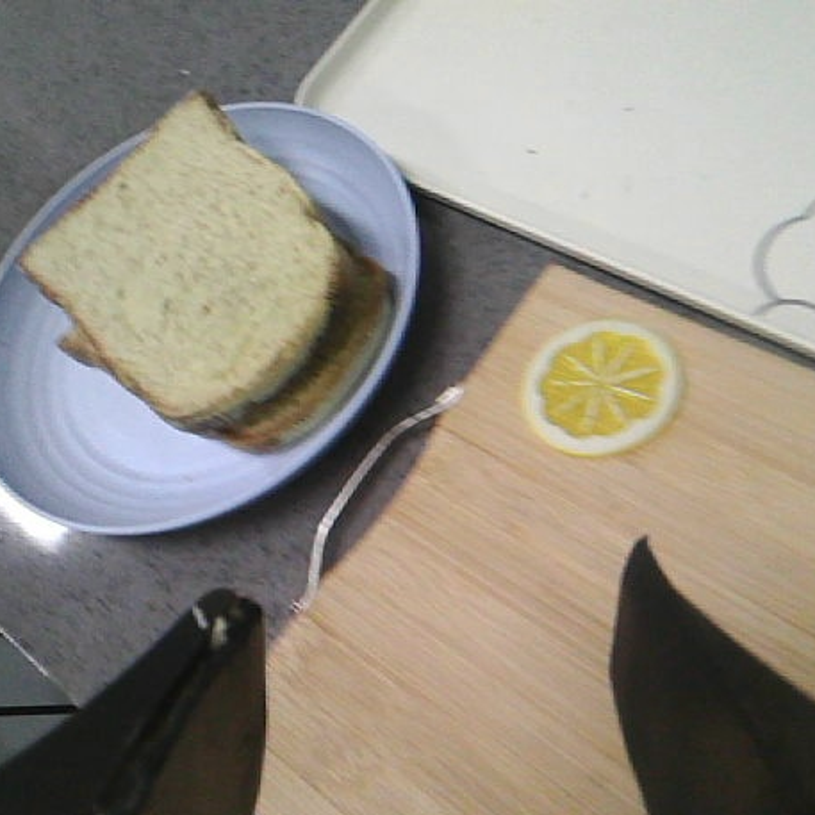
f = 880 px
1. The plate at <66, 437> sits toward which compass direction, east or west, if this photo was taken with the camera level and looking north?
west
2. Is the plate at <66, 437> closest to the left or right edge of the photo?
left
